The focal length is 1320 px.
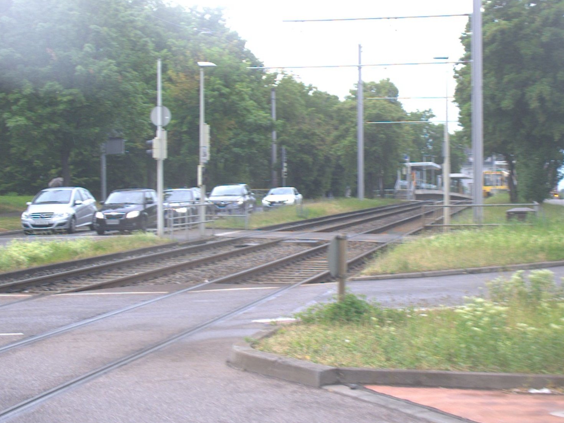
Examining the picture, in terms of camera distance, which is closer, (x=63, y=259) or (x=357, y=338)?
(x=357, y=338)

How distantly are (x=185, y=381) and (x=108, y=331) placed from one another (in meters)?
4.23

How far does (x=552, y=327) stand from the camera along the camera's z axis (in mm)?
10960

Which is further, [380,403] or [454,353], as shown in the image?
[454,353]

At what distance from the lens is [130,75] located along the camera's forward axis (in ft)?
184

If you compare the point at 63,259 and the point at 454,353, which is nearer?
the point at 454,353

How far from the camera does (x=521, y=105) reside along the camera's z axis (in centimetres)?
5156

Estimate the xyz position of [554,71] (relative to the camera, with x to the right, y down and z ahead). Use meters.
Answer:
(10.68, -5.47, 51.82)

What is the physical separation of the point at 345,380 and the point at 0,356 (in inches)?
168

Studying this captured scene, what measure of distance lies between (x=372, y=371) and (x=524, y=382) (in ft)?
3.93

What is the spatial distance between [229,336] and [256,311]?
3445 mm

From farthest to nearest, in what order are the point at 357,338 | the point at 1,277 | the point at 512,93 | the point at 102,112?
the point at 102,112
the point at 512,93
the point at 1,277
the point at 357,338

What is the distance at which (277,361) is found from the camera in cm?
1042

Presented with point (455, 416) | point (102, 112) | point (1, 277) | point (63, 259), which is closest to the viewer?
point (455, 416)

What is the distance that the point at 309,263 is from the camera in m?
28.9

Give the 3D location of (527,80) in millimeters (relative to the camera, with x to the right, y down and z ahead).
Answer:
(9605, -5105, 51755)

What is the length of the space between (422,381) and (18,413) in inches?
113

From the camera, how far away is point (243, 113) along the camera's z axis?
76.2 metres

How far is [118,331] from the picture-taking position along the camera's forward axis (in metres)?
14.4

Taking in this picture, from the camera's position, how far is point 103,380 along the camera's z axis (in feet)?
34.9

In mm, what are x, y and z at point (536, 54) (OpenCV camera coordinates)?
(9896, -6058, 51266)

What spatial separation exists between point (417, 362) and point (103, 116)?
47.9 m

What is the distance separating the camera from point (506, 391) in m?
9.27
